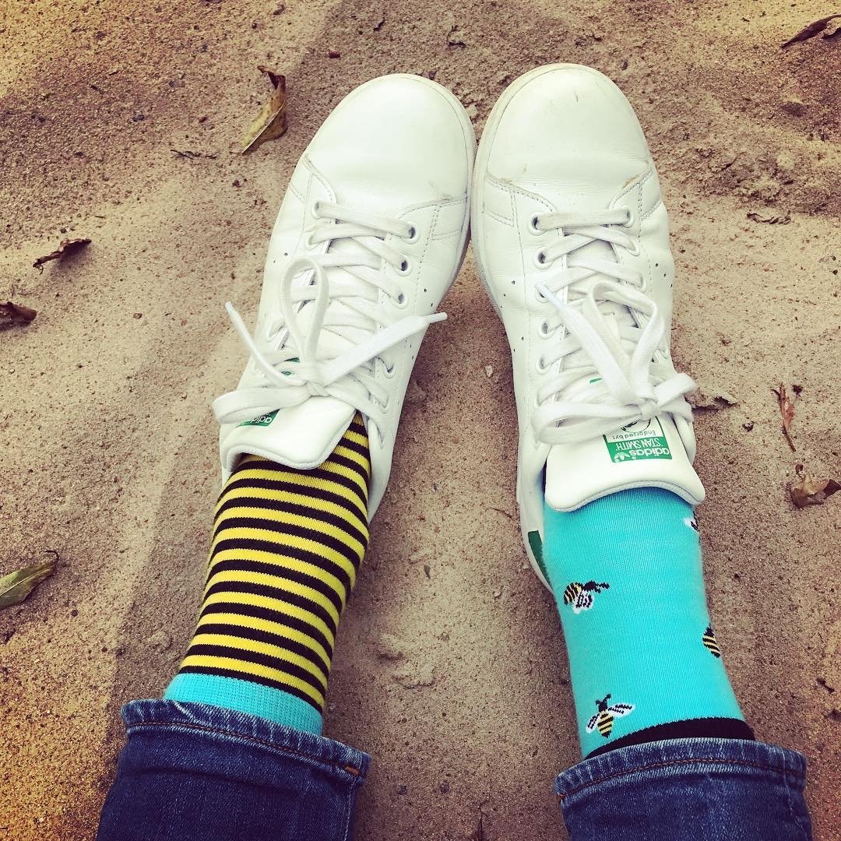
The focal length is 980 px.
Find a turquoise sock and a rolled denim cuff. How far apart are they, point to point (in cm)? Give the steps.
Turquoise sock: at (637, 621), depth ≈ 41.8 cm
Rolled denim cuff: at (244, 735), depth ≈ 38.5 cm
Gap in the image plane ≈ 16.6 cm
Depth gap = 41.8 − 38.5 = 3.3 cm
Straight-line distance = √(gap in the image plane² + depth gap²) = √(16.6² + 3.3²) = 16.9 cm
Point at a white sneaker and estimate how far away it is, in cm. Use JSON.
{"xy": [581, 296], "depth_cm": 50.2}
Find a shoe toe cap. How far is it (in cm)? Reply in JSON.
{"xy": [396, 144], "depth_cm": 51.4}
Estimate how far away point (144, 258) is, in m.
0.546
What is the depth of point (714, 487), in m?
0.498
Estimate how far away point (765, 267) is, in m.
0.532
